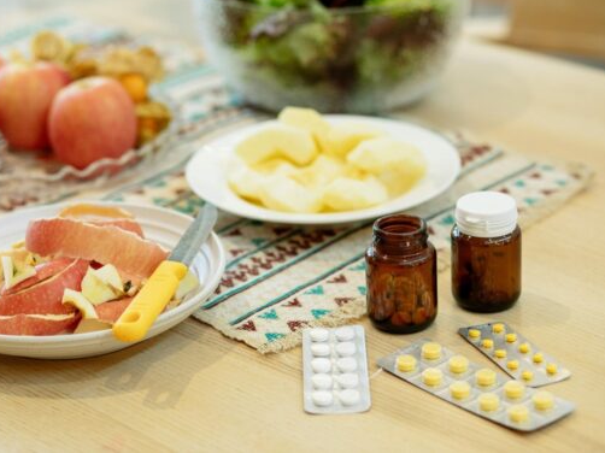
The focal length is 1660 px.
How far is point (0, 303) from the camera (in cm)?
98.2
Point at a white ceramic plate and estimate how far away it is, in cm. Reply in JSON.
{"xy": [12, 231], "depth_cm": 110.9}
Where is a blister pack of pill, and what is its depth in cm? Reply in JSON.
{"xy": [474, 386], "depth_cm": 93.6}
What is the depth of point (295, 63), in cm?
129.7
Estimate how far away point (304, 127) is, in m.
1.18
